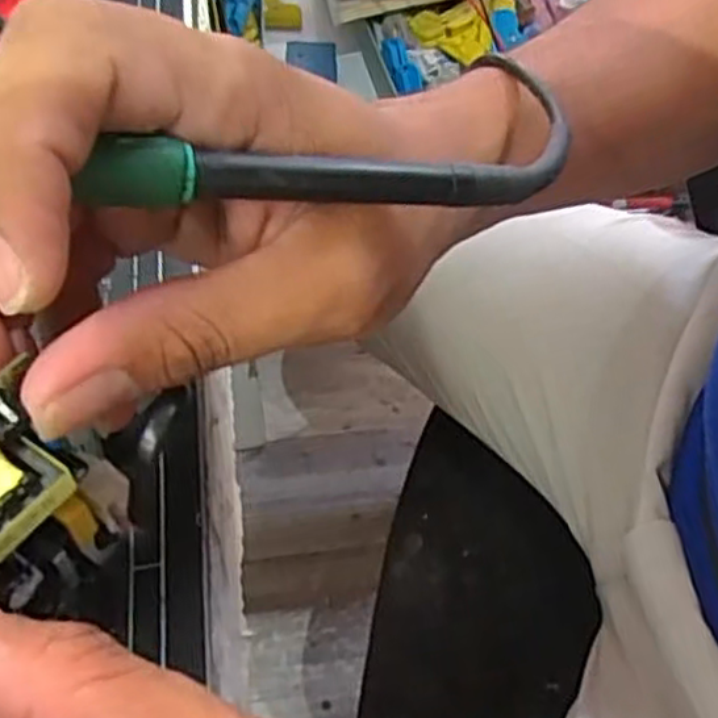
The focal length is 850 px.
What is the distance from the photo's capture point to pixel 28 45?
0.14 m

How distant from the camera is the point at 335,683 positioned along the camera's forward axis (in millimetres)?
988

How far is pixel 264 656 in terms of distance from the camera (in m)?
0.99

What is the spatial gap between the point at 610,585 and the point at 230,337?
1.114 ft

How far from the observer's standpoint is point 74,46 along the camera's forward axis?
140mm

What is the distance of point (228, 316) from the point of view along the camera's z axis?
0.587 feet

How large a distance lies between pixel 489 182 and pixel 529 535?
38.0 cm

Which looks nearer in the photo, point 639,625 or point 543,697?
point 639,625

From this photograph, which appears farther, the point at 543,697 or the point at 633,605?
the point at 543,697

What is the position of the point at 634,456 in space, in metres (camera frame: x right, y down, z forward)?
(0.155, 0.053, 0.471)

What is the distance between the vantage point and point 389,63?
3.098ft

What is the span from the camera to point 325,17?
3.788 feet

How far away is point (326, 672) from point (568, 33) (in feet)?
2.78

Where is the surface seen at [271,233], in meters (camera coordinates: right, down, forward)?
(-0.019, -0.028, 0.188)

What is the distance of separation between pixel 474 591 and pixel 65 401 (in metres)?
0.40

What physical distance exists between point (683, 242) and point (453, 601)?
257 millimetres

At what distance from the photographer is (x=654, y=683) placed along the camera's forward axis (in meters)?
0.41

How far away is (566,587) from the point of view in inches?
20.47

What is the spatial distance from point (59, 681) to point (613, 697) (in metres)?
0.35

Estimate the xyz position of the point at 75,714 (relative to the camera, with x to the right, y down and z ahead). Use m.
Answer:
(-0.040, 0.050, 0.129)
